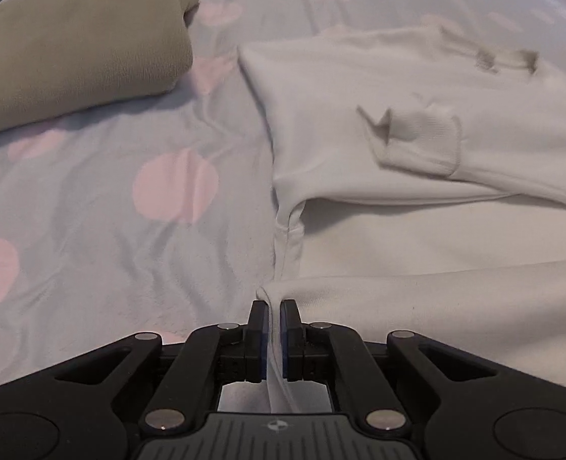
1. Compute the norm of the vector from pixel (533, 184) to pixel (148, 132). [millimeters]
~345 mm.
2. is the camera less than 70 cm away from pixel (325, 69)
Yes.
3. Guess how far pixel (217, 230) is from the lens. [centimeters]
~26.0 cm.
